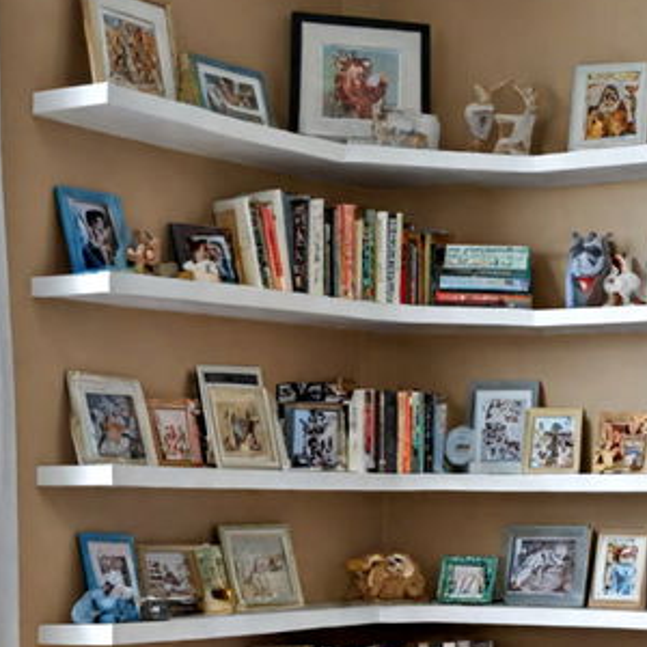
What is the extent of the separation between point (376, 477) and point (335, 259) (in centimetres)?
56

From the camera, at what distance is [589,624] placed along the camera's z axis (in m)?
4.39

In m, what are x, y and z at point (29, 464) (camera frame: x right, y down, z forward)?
(-0.64, 0.31, 4.09)

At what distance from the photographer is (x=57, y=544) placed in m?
4.13

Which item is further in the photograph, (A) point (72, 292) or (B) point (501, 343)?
(B) point (501, 343)

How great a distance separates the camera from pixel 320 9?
16.6ft

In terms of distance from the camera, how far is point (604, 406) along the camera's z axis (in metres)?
4.65

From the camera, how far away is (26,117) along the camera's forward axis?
418cm

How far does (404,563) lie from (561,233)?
0.96 m

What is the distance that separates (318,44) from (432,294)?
0.71m

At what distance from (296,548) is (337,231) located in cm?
84

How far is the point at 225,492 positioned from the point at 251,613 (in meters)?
0.34

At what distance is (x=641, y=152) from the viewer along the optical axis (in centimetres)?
447

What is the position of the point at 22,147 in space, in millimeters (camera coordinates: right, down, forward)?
(-655, -380, 4162)

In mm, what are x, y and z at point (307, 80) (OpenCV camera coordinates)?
(-38, -620, 4820)

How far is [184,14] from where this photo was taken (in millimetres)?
4633

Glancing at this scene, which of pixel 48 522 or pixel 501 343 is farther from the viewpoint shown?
pixel 501 343

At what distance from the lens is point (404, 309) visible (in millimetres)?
4664

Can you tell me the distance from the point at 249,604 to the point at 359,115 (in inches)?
51.5

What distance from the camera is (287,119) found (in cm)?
485
